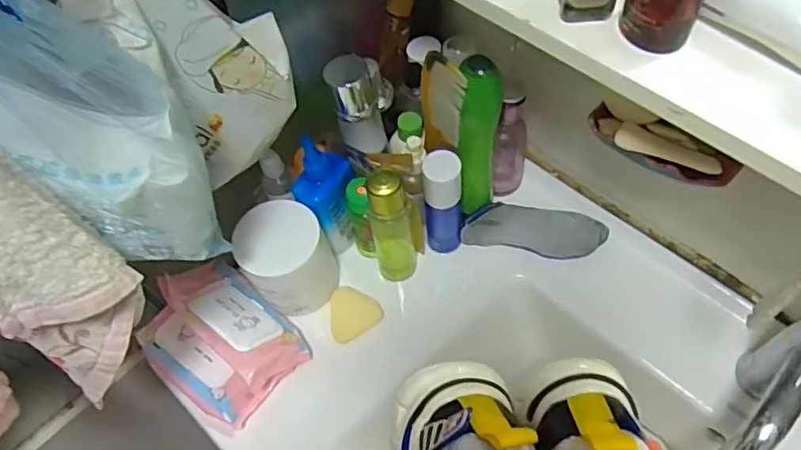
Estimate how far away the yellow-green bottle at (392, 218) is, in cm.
59.7
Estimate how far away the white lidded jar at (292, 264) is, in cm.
62.5
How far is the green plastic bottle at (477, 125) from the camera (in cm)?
58.2
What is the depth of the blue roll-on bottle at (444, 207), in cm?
62.0
